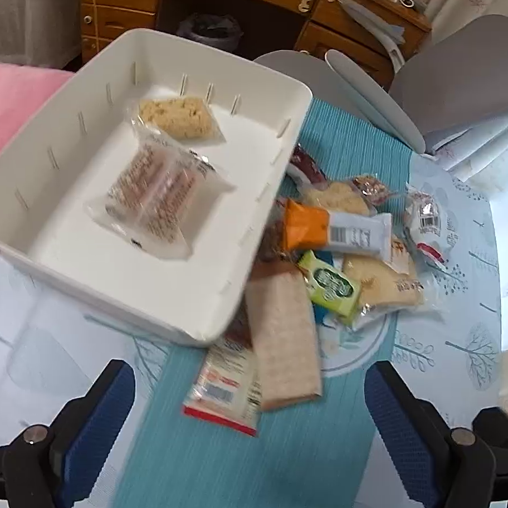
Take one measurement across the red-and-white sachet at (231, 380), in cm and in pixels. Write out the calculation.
Actual size ≈ 8.9 cm
Endpoints: (218, 423), (248, 330)
Size in the image = √((248 - 218)² + (423 - 330)²) = 98 px
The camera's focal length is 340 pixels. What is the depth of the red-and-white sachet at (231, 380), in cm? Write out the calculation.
Distance from the camera = focal length × actual size / size in the image = 340 × 8.9 / 98 = 30.9 cm
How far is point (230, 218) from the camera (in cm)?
36.4
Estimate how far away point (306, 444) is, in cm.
30.1
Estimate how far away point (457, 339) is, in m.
0.396
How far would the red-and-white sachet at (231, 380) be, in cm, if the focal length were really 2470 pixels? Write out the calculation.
Distance from the camera = focal length × actual size / size in the image = 2470 × 8.9 / 98 = 224.3 cm
